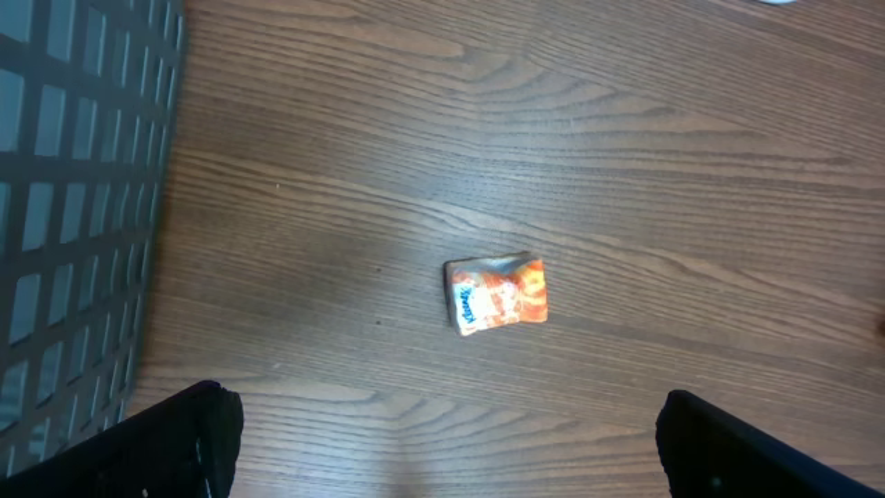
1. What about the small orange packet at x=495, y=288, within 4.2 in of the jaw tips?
No.
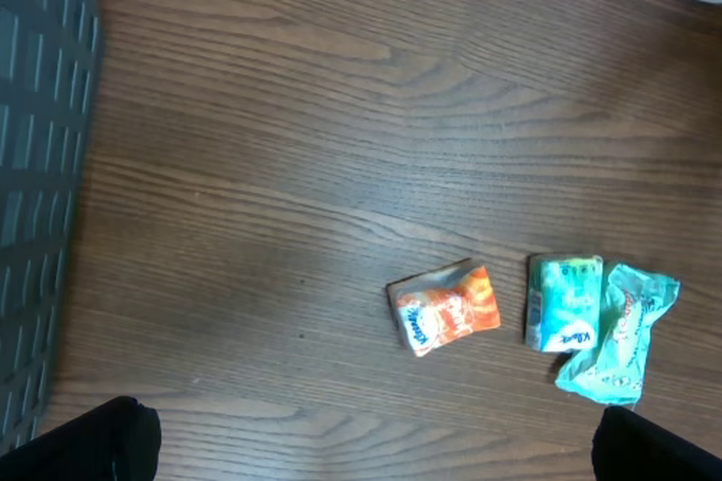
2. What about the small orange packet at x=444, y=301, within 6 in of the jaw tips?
No.
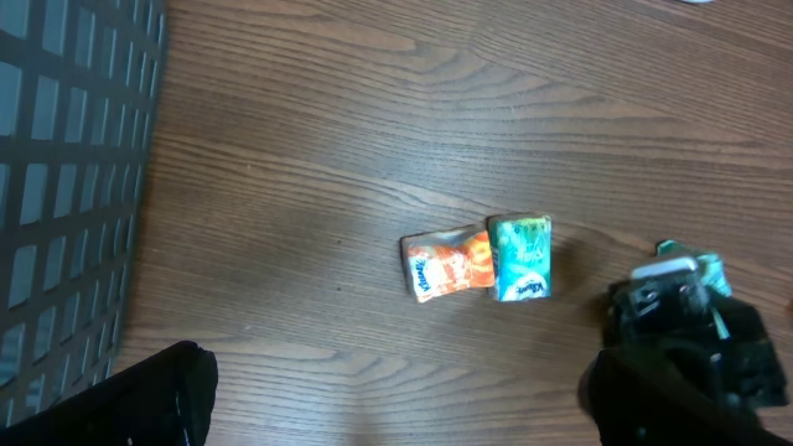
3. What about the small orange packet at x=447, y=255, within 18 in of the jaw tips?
Yes.
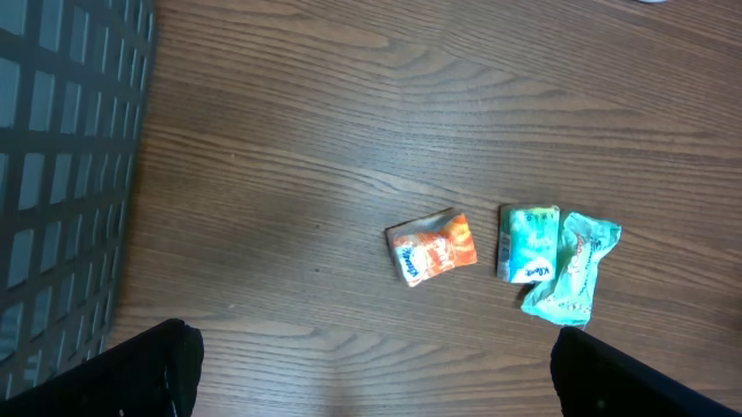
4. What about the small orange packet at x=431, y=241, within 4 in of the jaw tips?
No.
